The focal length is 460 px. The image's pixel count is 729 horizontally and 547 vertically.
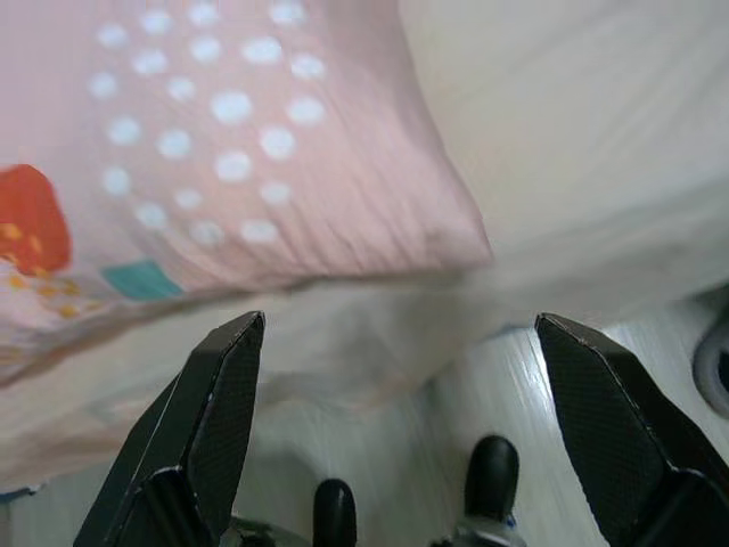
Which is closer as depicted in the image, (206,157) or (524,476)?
(206,157)

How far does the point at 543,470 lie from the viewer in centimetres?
63.9

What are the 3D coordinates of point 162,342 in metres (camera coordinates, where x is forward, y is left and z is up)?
(0.318, 0.141, -0.052)

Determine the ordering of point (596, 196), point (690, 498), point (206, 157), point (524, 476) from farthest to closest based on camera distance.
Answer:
point (524, 476), point (596, 196), point (206, 157), point (690, 498)

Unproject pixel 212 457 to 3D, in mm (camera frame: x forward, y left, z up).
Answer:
(76, 25, -31)

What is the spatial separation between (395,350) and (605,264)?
0.525 feet

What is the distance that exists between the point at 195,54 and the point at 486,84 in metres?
0.207

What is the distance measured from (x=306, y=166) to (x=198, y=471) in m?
0.144

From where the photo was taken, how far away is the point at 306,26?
202 millimetres

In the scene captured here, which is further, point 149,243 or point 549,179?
point 549,179

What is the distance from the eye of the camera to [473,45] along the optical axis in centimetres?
33.3

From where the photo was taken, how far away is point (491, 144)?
1.048 feet

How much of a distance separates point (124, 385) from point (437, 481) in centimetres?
48.5

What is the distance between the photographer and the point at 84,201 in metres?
0.214

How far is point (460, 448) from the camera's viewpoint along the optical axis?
2.173 ft

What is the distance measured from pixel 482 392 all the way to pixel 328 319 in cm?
44.5

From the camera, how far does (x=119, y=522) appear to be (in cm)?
6.2

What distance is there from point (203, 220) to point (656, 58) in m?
0.304

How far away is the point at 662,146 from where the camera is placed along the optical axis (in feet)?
0.943

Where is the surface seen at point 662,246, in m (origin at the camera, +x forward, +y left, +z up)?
(0.317, -0.206, 0.015)

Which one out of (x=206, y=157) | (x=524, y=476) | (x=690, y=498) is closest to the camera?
(x=690, y=498)

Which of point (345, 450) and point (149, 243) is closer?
point (149, 243)

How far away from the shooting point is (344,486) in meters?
0.694
